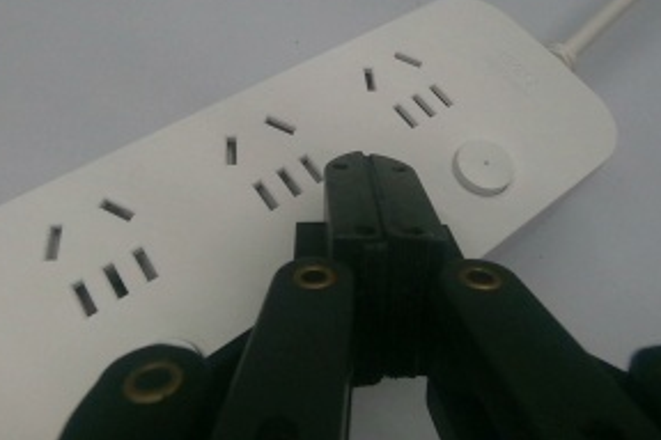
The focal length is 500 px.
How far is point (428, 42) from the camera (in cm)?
14.0
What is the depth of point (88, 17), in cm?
17.4
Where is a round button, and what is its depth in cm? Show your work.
Location: (485, 168)
Edges: (453, 168), (512, 168)
Apparent size = 512 − 453 = 59 px
Actual size ≈ 1.5 cm
Distance from the camera = focal length × actual size ÷ apparent size = 500 × 1.5 ÷ 59 = 12.7 cm
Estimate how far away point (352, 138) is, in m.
0.12
